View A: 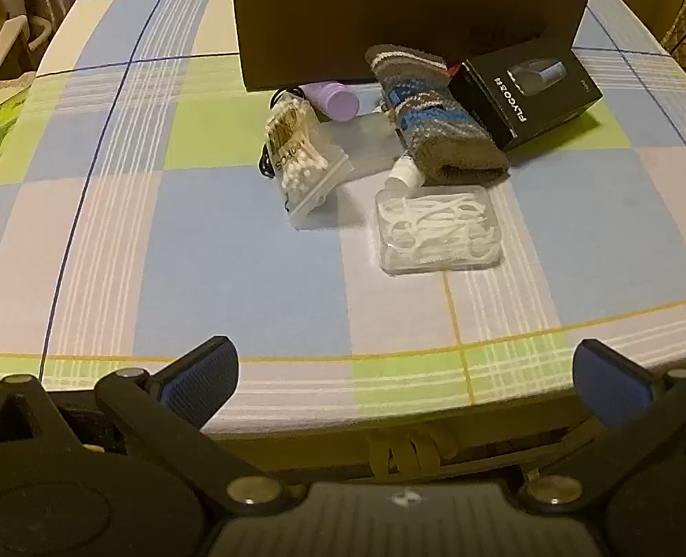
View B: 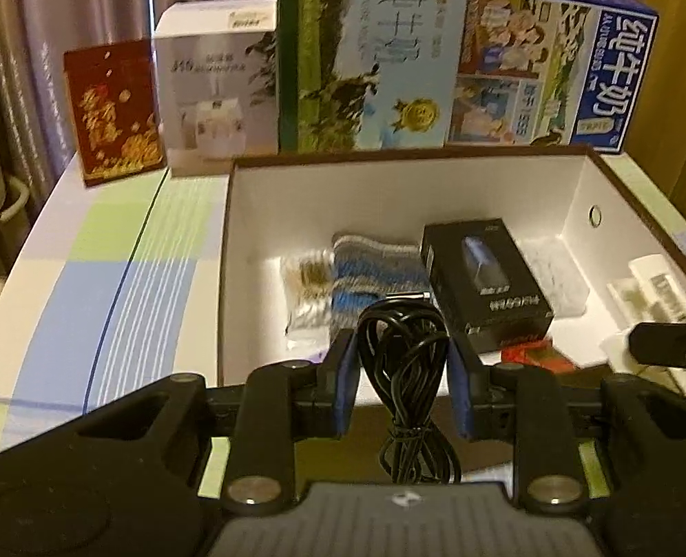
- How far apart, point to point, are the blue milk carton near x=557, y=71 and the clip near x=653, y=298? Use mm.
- 480 millimeters.
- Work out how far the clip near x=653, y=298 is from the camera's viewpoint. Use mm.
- 206 millimeters.
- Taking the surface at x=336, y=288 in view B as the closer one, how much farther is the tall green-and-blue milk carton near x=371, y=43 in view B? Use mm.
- 78 millimeters.
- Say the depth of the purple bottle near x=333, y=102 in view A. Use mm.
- 385 millimeters.
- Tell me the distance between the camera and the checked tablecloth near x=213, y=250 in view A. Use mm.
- 371 millimeters.
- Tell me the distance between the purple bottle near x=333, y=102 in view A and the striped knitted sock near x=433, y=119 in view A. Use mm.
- 80 millimeters.
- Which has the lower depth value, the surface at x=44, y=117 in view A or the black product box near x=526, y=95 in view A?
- The black product box near x=526, y=95 in view A.
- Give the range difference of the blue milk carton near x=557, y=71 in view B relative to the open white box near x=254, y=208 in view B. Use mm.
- 121 millimeters.
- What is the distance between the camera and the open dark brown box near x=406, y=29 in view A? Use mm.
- 428 millimeters.
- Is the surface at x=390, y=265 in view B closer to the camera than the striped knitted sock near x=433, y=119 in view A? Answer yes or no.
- No.
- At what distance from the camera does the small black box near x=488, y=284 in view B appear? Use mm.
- 416 millimeters.
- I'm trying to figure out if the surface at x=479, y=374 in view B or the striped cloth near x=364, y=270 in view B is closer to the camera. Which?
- The surface at x=479, y=374 in view B.
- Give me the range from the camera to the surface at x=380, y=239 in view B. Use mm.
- 493 millimeters.
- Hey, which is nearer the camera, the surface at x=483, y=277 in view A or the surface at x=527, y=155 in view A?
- The surface at x=483, y=277 in view A.
